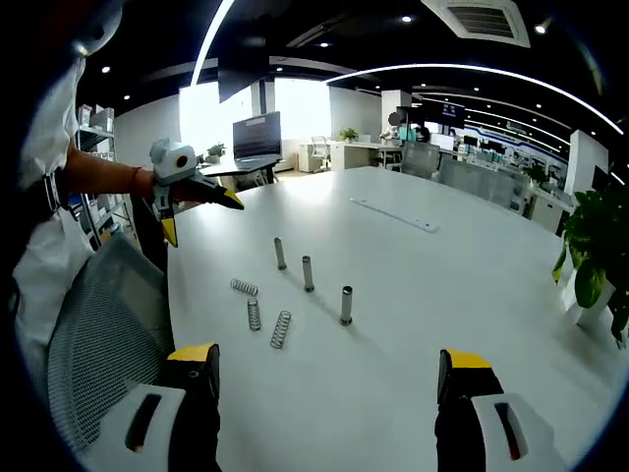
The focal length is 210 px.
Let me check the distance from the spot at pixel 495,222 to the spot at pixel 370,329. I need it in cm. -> 64.8 cm
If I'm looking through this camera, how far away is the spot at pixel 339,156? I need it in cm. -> 380.4 cm
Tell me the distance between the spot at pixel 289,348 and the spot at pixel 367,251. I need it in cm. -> 24.9 cm
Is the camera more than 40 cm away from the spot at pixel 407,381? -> no
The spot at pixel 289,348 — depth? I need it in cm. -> 23.2 cm
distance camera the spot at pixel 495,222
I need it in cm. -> 54.3 cm
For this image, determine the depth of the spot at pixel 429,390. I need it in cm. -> 16.9 cm
